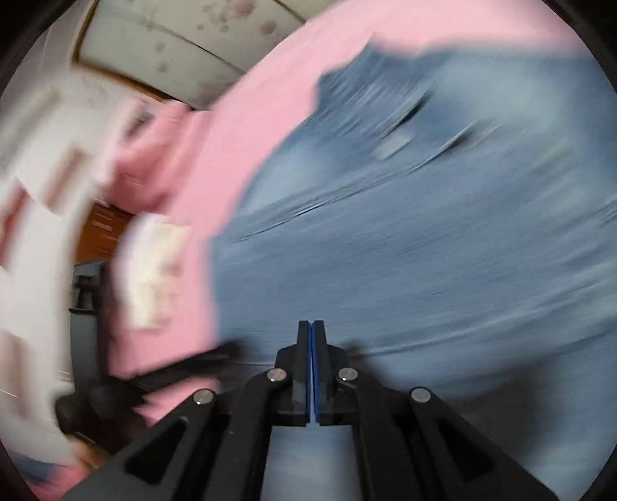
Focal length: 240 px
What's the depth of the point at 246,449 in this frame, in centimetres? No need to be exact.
approximately 5 cm
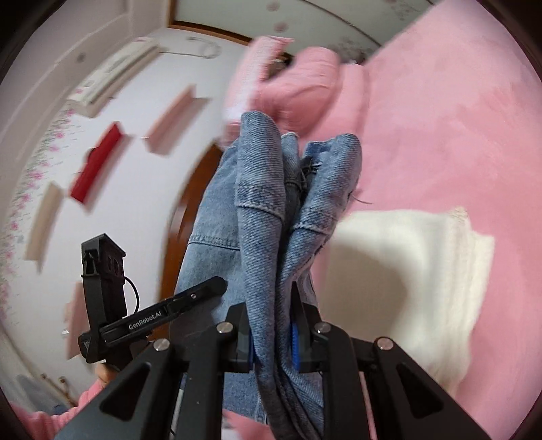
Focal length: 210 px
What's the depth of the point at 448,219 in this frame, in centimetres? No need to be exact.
approximately 20 cm
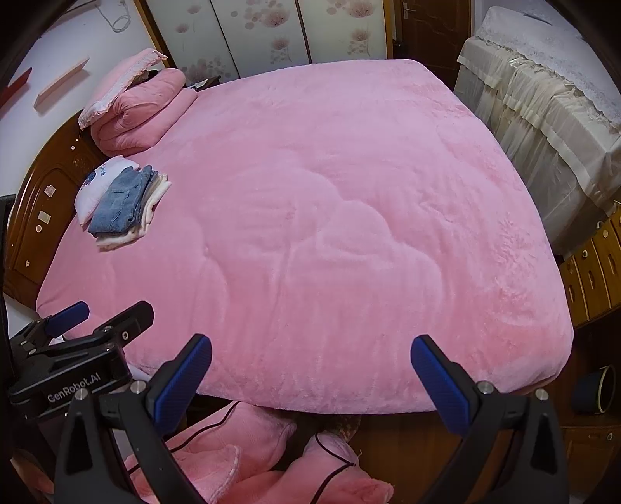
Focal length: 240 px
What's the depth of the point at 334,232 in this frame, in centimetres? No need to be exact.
approximately 49 cm
